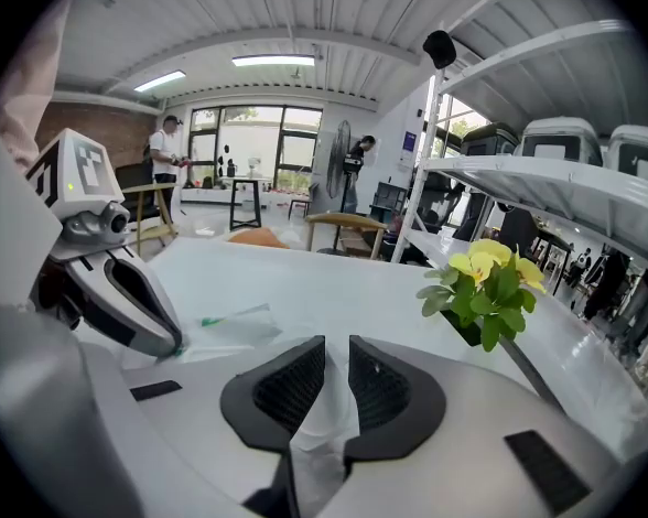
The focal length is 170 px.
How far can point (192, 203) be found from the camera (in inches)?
138.33

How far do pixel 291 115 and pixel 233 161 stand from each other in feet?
5.891

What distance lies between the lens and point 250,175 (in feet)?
7.437

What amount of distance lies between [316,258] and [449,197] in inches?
54.77

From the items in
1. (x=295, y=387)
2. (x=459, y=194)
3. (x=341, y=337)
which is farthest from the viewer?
(x=459, y=194)

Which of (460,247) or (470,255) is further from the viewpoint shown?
(460,247)

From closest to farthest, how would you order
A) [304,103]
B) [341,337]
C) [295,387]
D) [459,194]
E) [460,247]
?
[295,387], [341,337], [460,247], [459,194], [304,103]

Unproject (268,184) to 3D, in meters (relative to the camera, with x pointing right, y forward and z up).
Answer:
(-1.342, 3.687, 1.771)

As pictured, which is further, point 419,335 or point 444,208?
point 444,208

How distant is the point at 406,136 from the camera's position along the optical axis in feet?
10.328

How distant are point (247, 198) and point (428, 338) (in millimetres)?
3991

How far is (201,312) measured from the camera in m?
0.185

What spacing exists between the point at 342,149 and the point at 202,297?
1537 mm

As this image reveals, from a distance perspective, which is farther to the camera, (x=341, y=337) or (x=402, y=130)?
(x=402, y=130)

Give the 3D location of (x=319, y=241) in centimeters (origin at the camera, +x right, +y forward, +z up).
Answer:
(-7.2, 240.8, 24.9)

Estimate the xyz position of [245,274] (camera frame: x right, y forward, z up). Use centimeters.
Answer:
(-13.7, 27.4, -2.8)

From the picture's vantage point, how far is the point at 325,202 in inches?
135.63

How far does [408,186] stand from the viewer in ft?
12.051

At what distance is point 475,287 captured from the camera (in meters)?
0.109

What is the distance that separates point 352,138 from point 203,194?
374.8 centimetres

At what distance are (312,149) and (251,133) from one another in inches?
60.85

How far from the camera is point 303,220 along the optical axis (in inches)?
129.79

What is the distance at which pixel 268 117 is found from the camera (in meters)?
3.148
